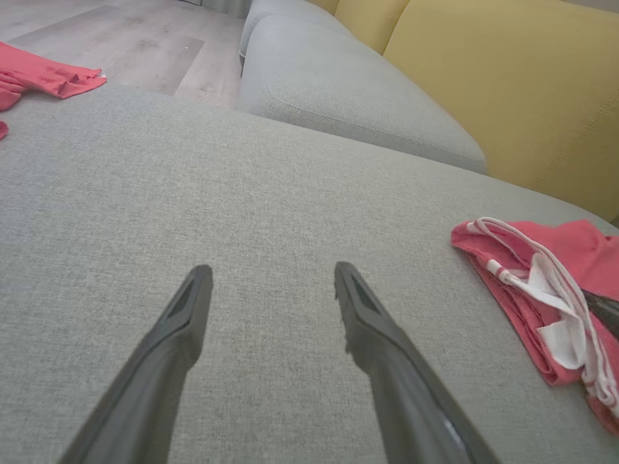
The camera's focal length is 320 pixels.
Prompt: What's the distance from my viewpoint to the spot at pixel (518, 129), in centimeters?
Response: 78.0

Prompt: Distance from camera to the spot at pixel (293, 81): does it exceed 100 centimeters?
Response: Nope

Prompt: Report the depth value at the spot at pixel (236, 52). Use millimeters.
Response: 2100

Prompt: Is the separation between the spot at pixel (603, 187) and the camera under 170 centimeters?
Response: Yep

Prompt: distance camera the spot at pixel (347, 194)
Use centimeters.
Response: 30.2

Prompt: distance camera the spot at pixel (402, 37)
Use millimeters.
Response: 1411

